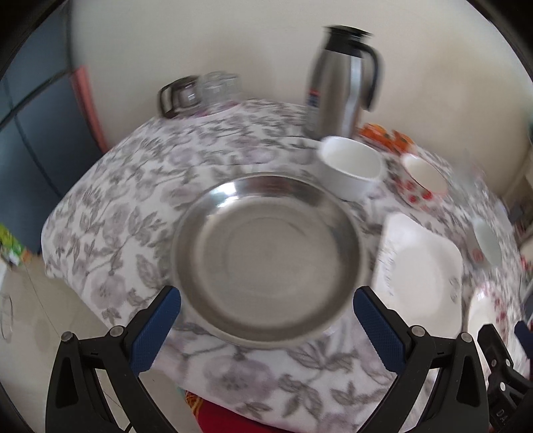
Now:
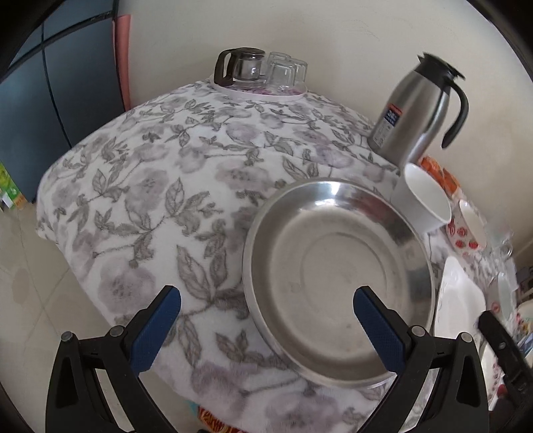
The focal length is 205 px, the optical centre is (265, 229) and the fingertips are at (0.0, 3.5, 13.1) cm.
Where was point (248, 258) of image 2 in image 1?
[173, 258]
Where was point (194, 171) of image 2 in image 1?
[146, 198]
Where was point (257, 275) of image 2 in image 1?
[183, 270]
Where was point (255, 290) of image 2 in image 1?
[182, 282]
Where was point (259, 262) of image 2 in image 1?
[184, 259]
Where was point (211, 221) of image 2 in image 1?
[157, 232]
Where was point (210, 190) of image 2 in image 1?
[158, 210]
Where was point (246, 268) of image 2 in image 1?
[172, 266]
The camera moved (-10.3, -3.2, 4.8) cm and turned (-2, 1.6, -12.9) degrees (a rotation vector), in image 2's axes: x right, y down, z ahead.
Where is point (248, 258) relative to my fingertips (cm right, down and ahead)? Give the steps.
Match in image 1: (173, 258)
Lens distortion: too large to triangulate
Depth ≈ 17.1 cm
Right of the camera = (x − centre x) × depth ÷ focal length = (248 − 265) × 17.1 ÷ 205 = -1.4 cm
Down from the camera = (y − centre y) × depth ÷ focal length = (258 − 229) × 17.1 ÷ 205 = 2.4 cm
Offset = (right, down, depth) − fingertips = (-1.4, 2.4, 17.1) − (0.0, 3.5, 13.1) = (-1.4, -1.1, 4.0) cm
Is that point where the fingertips would close? no
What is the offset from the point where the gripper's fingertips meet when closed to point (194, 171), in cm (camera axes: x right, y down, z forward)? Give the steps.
Match in image 1: (146, 198)
Lens distortion: too large to triangulate
Depth ≈ 25.7 cm
Right of the camera ≈ -9.6 cm
Down from the camera ≈ -7.8 cm
Offset = (right, down, depth) − fingertips = (-9.6, -7.8, 25.7) − (0.0, 3.5, 13.1) = (-9.6, -11.3, 12.6) cm
Is that point where the fingertips would close? no
